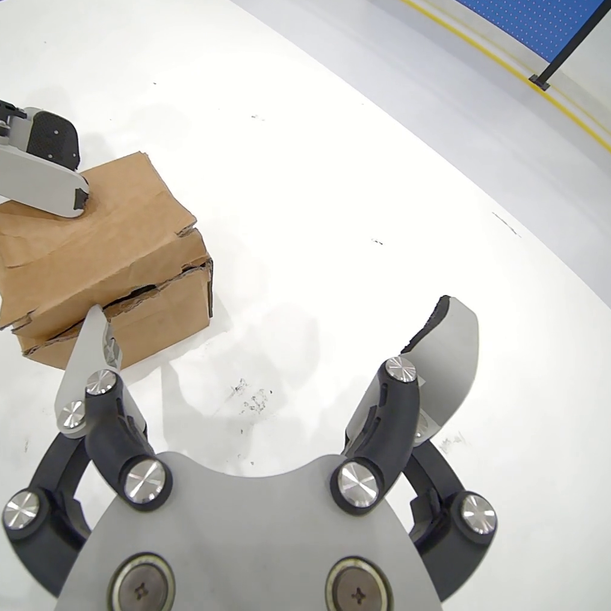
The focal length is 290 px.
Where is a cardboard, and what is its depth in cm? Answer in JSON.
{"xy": [134, 256], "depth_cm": 12.5}
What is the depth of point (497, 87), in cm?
162.0
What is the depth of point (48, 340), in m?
0.129
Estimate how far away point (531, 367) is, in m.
0.219
